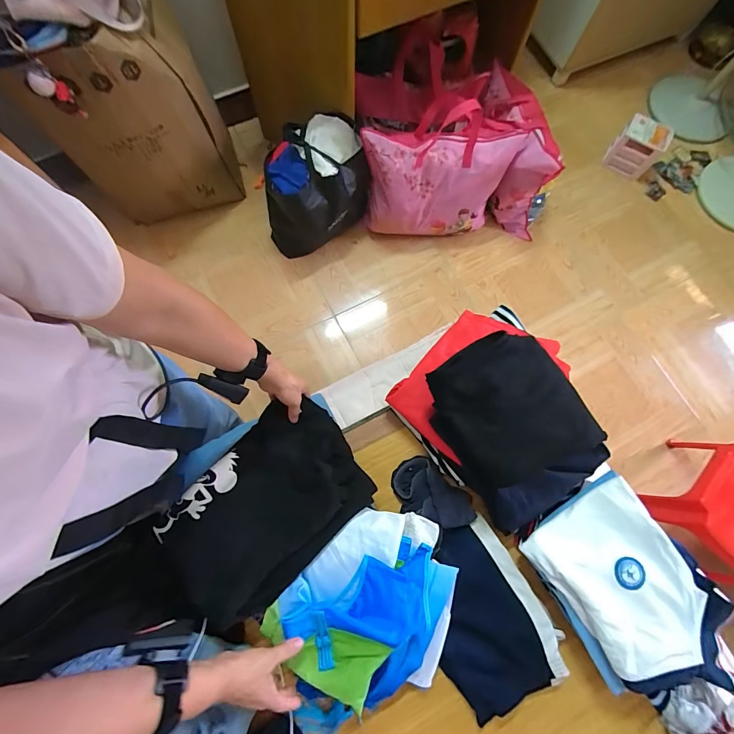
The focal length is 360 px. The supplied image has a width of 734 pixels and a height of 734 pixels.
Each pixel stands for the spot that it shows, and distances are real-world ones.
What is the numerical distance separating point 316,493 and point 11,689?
374mm

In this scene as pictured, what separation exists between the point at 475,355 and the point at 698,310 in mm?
1425

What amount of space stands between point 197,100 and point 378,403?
119.7cm

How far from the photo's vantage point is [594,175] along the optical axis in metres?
1.53

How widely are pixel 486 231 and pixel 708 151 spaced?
1.05 meters

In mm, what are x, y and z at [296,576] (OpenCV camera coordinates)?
(-115, 340, 579)

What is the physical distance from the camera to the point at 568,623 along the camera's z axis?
642 mm

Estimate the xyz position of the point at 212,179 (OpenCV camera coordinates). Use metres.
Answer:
(-0.559, -0.677, 1.290)

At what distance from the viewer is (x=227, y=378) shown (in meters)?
0.52

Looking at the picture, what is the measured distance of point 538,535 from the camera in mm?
598

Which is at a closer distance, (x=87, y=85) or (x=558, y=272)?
(x=87, y=85)

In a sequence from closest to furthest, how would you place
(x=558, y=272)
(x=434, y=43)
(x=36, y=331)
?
1. (x=36, y=331)
2. (x=434, y=43)
3. (x=558, y=272)

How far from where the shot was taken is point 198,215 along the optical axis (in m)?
1.34

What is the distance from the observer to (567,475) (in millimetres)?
633

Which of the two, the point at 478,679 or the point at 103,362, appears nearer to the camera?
the point at 103,362

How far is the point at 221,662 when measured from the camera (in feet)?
1.42

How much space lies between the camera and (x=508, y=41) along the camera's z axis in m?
1.23

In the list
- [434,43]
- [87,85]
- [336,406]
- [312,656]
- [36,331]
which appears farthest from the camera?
[434,43]

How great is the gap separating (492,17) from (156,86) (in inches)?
39.63

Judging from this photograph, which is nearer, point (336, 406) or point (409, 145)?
point (336, 406)

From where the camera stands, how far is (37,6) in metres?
0.74

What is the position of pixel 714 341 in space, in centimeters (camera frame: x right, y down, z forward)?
(134.1, -10.0, 137.6)

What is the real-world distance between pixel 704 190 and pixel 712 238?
21.2 cm
